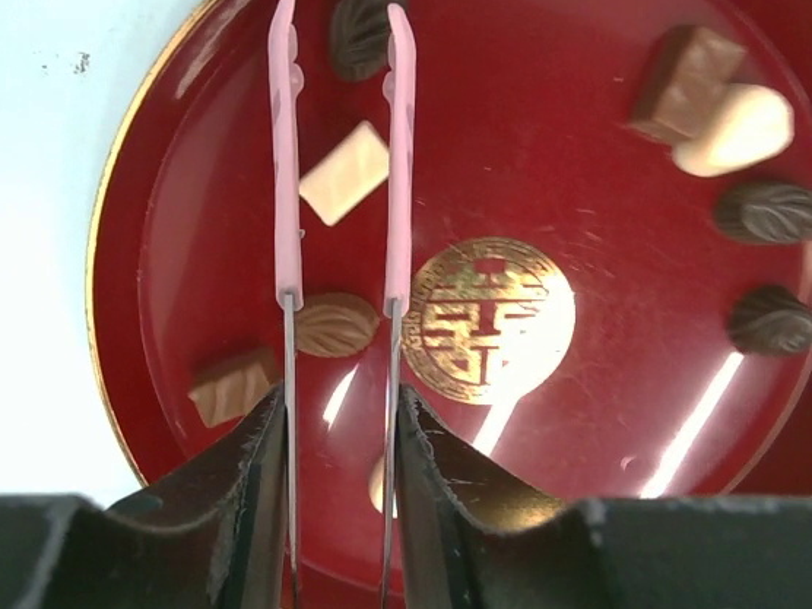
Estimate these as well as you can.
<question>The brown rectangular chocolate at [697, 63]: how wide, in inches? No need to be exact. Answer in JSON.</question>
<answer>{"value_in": 1}</answer>
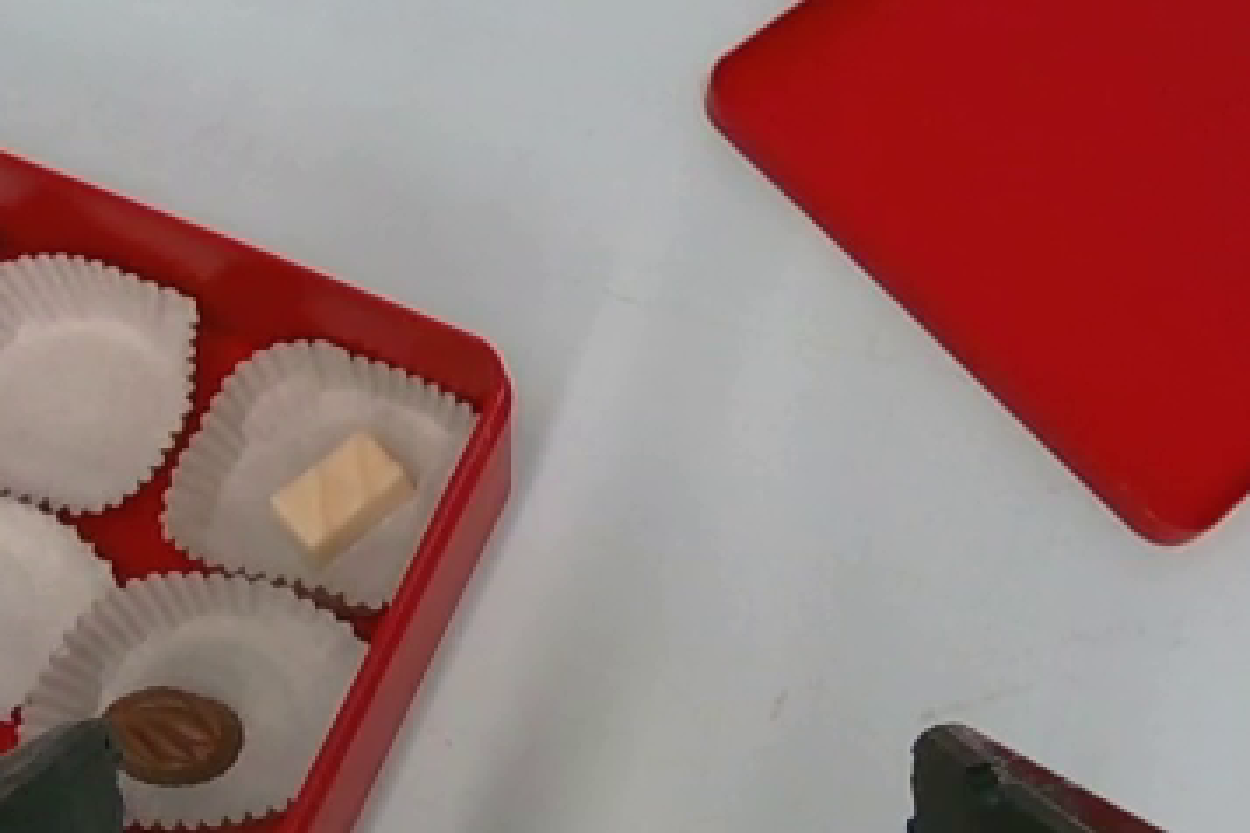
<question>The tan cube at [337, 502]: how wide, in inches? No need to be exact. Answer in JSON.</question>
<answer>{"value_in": 1}</answer>
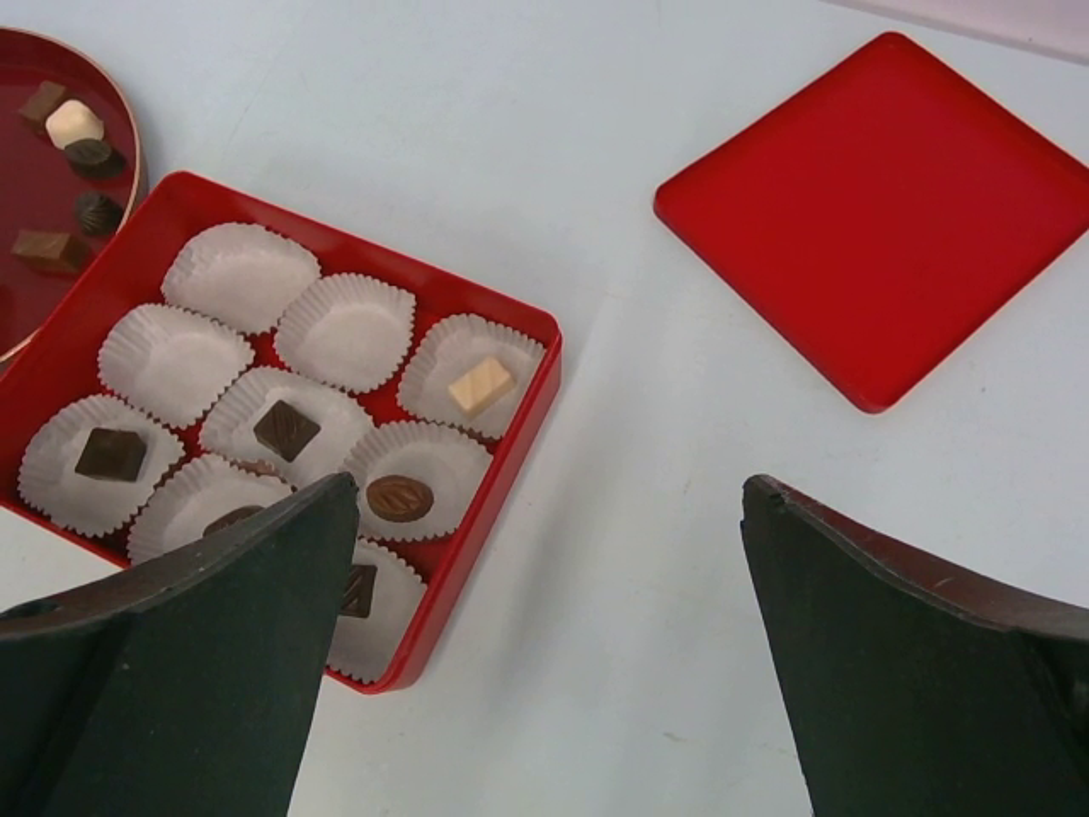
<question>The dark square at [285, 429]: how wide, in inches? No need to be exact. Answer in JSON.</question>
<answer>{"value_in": 1}</answer>
